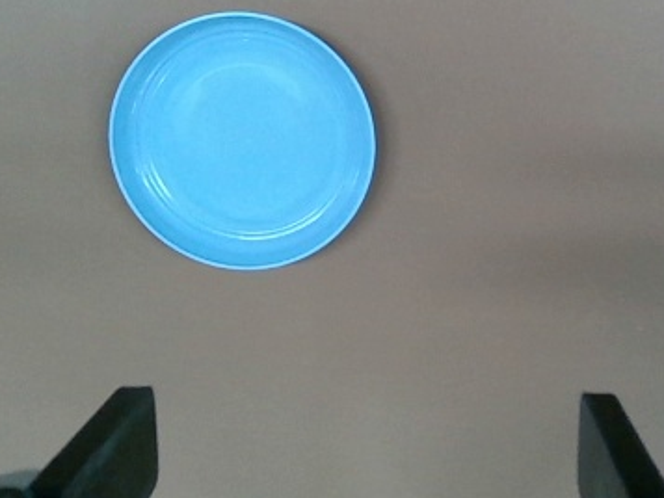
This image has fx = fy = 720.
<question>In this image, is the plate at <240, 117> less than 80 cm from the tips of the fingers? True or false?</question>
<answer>True.</answer>
